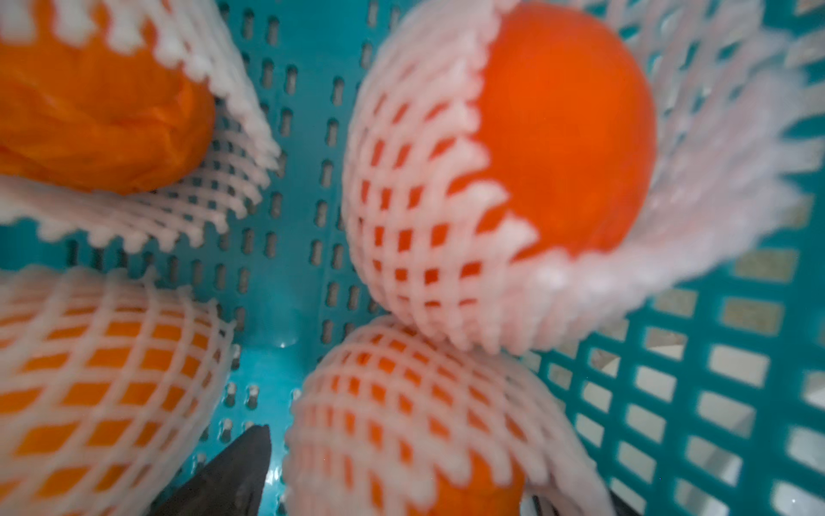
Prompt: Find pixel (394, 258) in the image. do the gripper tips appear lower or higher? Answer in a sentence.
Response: In the image, the gripper tips appear lower than pixel (394, 258).

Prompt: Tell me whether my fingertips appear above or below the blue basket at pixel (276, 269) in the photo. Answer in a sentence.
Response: In the photo, the fingertips are below the blue basket at pixel (276, 269).

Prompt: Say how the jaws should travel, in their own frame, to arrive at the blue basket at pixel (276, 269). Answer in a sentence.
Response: The fingertips need to go 5 centimeters left, 4 centimeters up and 4 centimeters forward.

